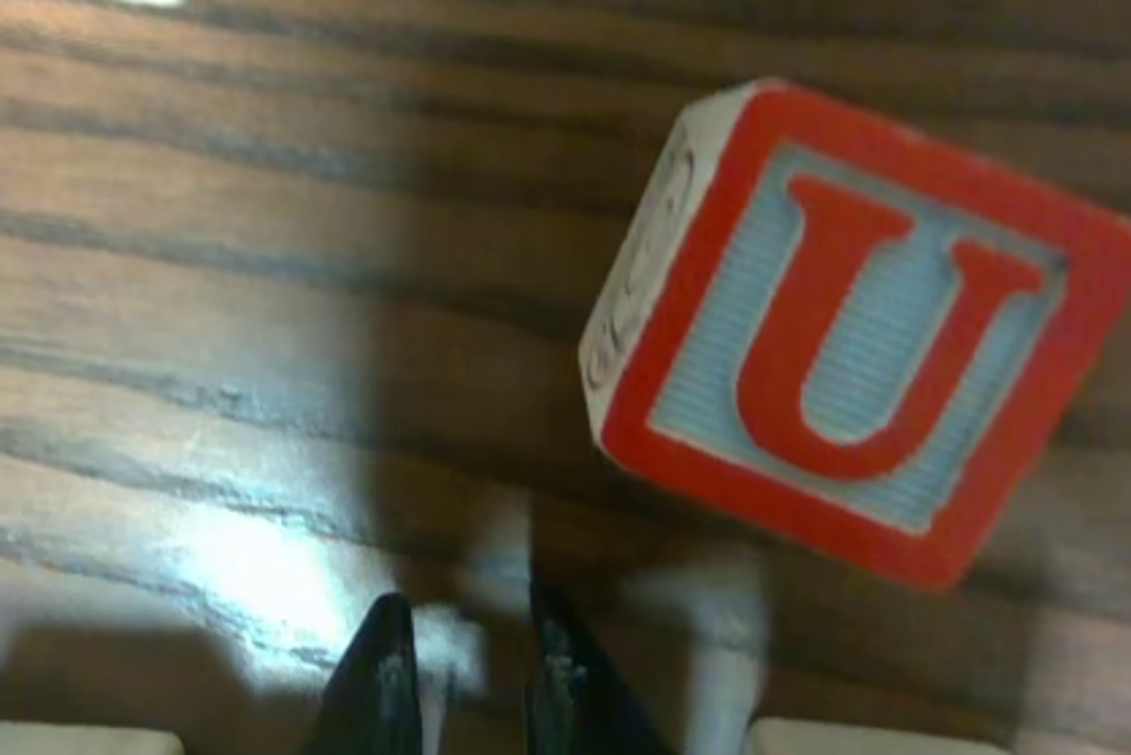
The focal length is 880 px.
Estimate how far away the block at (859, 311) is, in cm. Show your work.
Physical span ~ 3.0 cm
Edge pixels: (769, 527), (933, 138)
Span in pixels = sqrt((933 - 769)**2 + (527 - 138)**2) = 422 px
Distance = focal length * physical span / span in pixels = 880 * 3.0 / 422 = 6.3 cm
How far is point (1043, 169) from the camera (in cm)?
8.7
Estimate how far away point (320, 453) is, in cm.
10.2
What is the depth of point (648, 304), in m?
0.07
